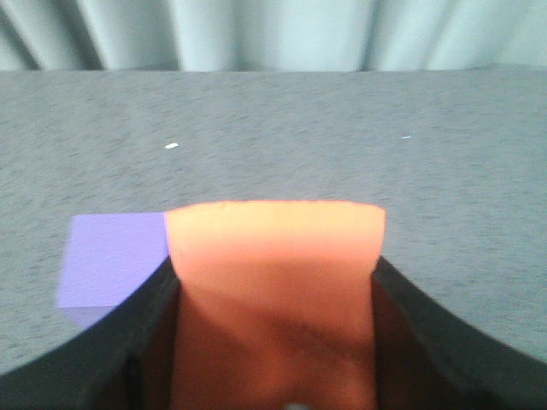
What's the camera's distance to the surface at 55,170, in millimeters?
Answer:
357 mm
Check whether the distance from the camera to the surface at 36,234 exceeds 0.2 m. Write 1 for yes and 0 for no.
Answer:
1
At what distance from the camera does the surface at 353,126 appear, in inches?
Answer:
15.7 in
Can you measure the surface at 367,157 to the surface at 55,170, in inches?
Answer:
10.6 in
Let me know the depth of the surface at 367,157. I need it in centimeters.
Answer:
37.8 cm
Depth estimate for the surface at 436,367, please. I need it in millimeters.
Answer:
70 mm
